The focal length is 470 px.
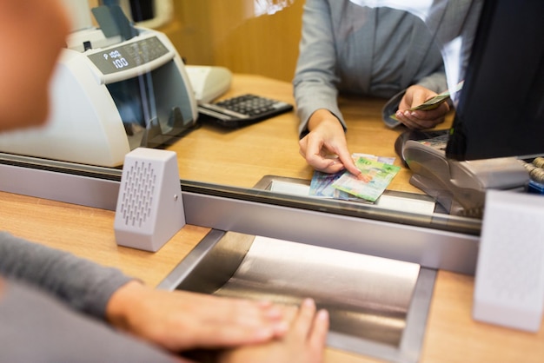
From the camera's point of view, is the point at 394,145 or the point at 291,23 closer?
the point at 394,145

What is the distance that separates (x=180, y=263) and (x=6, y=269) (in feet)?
0.76

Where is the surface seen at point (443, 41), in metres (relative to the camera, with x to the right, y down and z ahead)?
(0.31, -0.25, 0.84)

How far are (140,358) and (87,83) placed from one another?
22.6 inches

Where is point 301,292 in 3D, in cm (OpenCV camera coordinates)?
(5, 18, 75)

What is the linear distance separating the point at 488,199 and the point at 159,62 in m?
0.74

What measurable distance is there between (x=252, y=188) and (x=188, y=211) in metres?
0.12

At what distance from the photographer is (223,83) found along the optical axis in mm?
1295

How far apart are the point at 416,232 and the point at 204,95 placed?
72 centimetres

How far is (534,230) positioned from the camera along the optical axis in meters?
0.54

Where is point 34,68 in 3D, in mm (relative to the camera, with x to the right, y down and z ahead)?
(-310, -148, 615)

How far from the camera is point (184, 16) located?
48.4 inches

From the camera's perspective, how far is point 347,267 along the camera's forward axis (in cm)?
76

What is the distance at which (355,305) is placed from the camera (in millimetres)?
722

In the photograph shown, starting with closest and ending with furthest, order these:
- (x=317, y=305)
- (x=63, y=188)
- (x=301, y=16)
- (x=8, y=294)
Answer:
(x=8, y=294)
(x=317, y=305)
(x=63, y=188)
(x=301, y=16)

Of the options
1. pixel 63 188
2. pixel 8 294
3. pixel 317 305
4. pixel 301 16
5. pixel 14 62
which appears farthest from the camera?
pixel 301 16

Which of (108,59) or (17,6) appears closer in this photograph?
(17,6)

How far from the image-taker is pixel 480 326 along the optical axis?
572mm

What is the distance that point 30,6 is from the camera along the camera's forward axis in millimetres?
544

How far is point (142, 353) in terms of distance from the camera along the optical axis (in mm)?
454

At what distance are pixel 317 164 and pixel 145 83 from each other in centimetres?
43

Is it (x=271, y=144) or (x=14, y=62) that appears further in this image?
(x=271, y=144)

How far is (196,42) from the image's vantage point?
1268 millimetres
